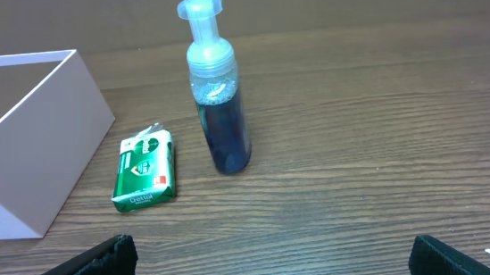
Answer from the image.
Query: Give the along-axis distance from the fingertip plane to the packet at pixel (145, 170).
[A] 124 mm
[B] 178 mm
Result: B
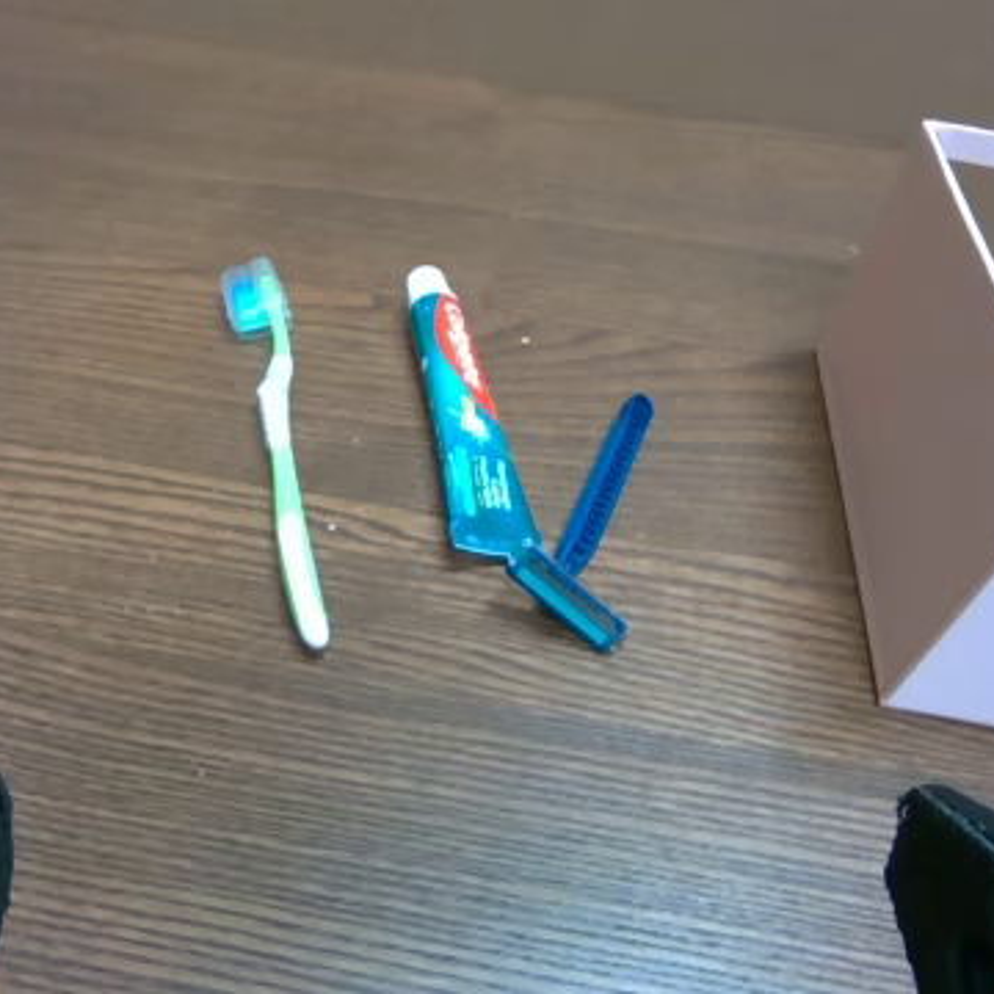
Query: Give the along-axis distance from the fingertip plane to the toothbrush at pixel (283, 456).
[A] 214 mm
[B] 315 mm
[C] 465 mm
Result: A
